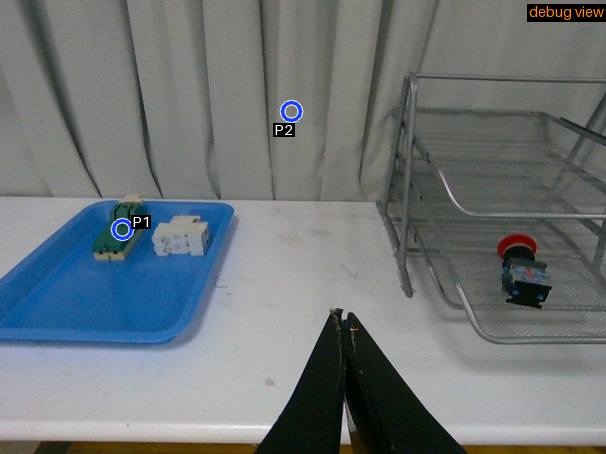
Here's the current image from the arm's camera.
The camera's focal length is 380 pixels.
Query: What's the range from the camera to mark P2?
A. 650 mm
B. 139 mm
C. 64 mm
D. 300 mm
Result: A
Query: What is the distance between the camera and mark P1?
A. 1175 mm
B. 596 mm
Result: B
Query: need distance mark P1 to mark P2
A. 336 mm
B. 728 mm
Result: A
